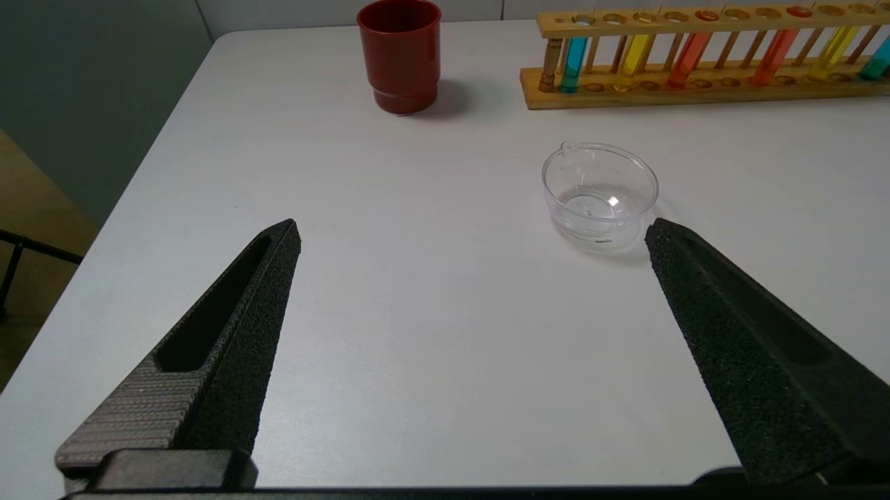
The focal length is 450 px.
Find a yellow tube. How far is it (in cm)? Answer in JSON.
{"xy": [832, 53], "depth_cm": 45.9}
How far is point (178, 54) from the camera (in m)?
0.653
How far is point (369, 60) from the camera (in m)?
0.447
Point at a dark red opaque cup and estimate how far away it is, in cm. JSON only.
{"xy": [409, 80], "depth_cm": 44.7}
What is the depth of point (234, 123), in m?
0.471
